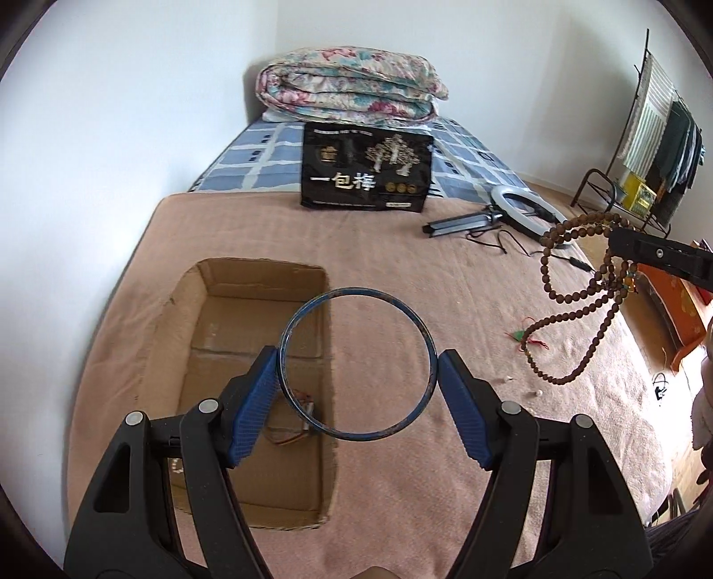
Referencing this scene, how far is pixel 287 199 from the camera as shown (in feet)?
1.613

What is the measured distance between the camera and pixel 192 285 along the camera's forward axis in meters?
0.283

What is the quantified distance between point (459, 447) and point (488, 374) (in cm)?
10.1

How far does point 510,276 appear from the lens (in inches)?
16.69

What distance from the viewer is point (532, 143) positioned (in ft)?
4.689

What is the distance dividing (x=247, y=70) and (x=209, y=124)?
39.8cm

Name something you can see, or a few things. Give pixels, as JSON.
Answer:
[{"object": "blue bangle", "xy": [356, 364]}]

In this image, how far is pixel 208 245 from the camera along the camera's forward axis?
15.40 inches

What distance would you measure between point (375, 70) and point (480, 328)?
36.98 inches

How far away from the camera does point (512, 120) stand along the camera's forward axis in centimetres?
133.1

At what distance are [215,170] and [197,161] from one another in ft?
0.185

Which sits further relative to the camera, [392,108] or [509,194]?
[392,108]

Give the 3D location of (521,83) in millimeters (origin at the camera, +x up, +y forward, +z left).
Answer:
(1212, 1129, -1006)

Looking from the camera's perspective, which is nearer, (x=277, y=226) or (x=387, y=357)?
(x=387, y=357)

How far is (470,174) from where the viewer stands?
741 millimetres

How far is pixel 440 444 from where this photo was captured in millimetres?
236

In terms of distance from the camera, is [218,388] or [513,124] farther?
[513,124]

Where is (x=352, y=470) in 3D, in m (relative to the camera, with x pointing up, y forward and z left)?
(-0.179, 0.214, 0.004)
